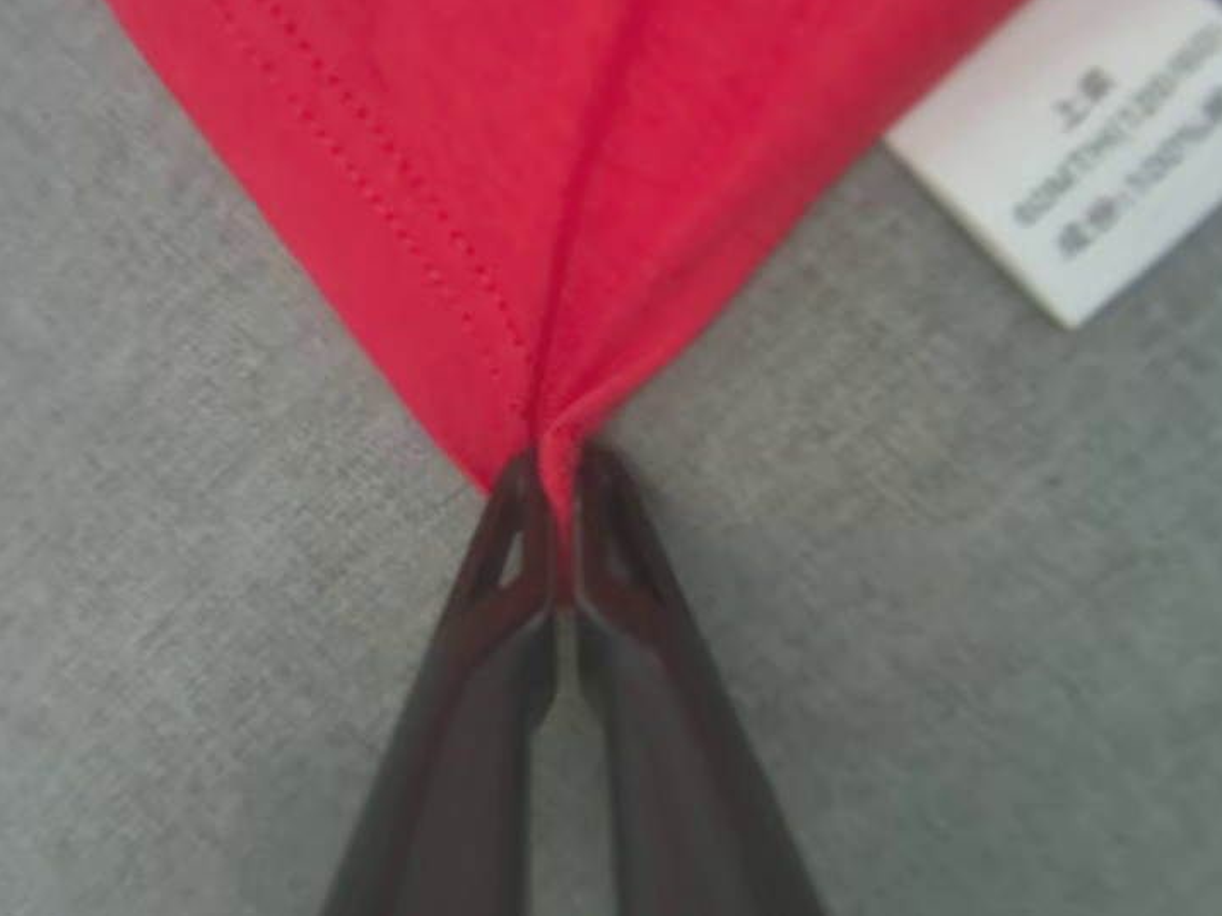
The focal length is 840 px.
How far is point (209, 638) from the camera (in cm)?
10.3
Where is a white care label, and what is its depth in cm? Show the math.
Position in the image: (1120, 108)
Edge pixels: (1007, 22), (1196, 224)
Apparent size = √((1196 − 1007)² + (224 − 22)²) = 277 px
Physical size ≈ 2.5 cm
Depth = focal length × physical size / apparent size = 840 × 2.5 / 277 = 7.6 cm
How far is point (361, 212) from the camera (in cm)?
9.2
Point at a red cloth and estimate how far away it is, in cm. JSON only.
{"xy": [542, 5], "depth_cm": 8.4}
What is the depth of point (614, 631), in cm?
7.2
